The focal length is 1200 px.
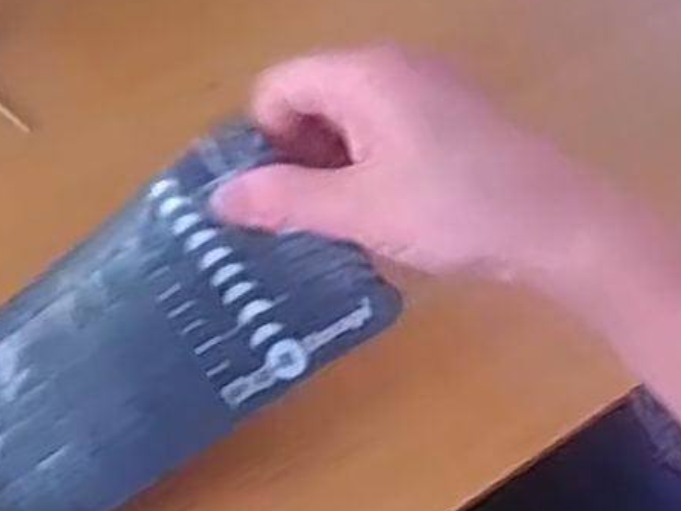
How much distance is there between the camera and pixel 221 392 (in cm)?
40.1

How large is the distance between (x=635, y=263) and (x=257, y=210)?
0.12 meters

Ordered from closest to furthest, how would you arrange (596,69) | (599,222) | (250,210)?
(599,222), (250,210), (596,69)

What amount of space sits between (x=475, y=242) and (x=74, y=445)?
15.7cm

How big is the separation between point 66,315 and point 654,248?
0.20m

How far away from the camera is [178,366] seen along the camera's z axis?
402 millimetres

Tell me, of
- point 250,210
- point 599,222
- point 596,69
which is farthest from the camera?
point 596,69

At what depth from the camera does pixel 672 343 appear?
1.182 ft

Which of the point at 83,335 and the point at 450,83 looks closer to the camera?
the point at 450,83

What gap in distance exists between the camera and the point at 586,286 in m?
0.36

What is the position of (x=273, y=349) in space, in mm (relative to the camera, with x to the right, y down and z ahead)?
(-22, 31, 399)

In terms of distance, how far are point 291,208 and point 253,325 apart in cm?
4.6

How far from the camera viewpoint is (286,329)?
0.40 m

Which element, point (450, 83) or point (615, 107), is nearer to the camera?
point (450, 83)

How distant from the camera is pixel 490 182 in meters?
0.35

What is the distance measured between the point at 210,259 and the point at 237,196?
27 millimetres

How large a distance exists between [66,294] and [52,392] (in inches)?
1.44

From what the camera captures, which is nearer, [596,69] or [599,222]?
[599,222]

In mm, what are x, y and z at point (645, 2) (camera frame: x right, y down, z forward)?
(160, -133, 638)

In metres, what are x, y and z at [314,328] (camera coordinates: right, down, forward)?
(-0.009, 0.024, 0.398)

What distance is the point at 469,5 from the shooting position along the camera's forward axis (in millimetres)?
697

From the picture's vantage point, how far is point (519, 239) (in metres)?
0.35

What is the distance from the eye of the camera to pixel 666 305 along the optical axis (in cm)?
35.4
